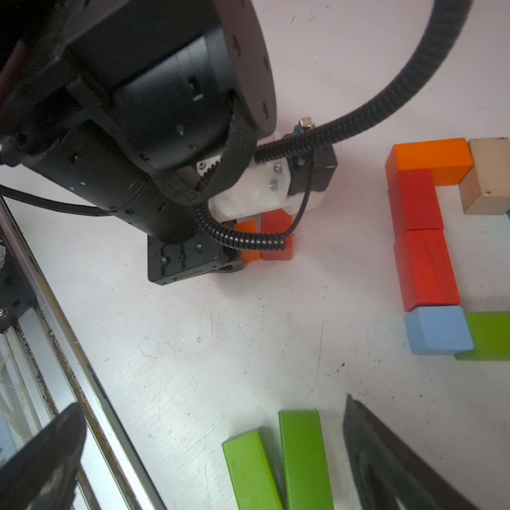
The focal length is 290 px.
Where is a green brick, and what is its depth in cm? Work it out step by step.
Location: (245, 455)
Edge pixels: (231, 480), (271, 469)
Size in the image = sqrt((271 - 231)^2 + (480 - 469)^2) = 41 px
Actual size: about 3.1 cm
Depth = focal length * actual size / size in the image = 290 * 3.1 / 41 = 21.9 cm
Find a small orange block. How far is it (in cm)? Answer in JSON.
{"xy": [444, 156], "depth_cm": 26.8}
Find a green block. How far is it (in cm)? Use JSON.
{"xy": [509, 335], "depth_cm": 20.6}
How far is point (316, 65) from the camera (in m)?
0.399
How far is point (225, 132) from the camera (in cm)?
11.1
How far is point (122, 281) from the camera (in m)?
0.326
